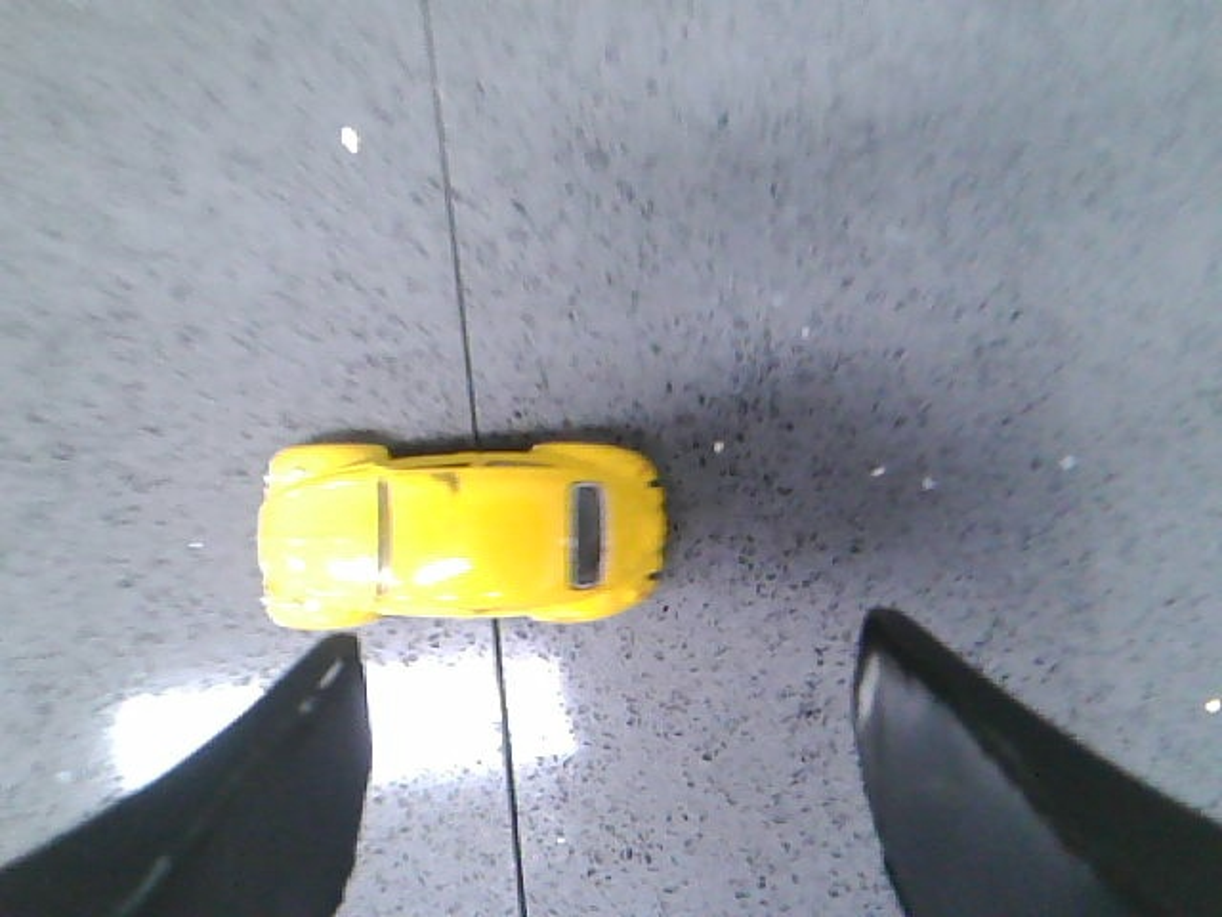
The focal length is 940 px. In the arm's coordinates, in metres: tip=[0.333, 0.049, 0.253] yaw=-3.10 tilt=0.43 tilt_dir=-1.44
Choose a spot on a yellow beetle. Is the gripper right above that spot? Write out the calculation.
Yellow beetle: pixel (548, 533)
Where the gripper would land: (645, 593)
Gap right in the picture ≈ -0.022 m
Gap up in the picture ≈ 0.016 m
Picture right, in the arm's axes = (cos(yaw), sin(yaw)) = (cos(-3.10), sin(-3.10)) = (-0.999, -0.042)
Picture up, in the arm's axes = (-sin(yaw), cos(yaw)) = (0.042, -0.999)
Move = gap right × picture right + gap up × picture up = -0.022 × (-0.999, -0.042) + 0.016 × (0.042, -0.999) = (0.023, -0.015) m
New position = tip + move = (0.333, 0.049) + (0.023, -0.015) = (0.356, 0.034) m
Length of the move = √(0.023² + (-0.015)²) = 0.027 m
Lined up (within 0.02 m)? 0.027 ≥ 0.02, so no
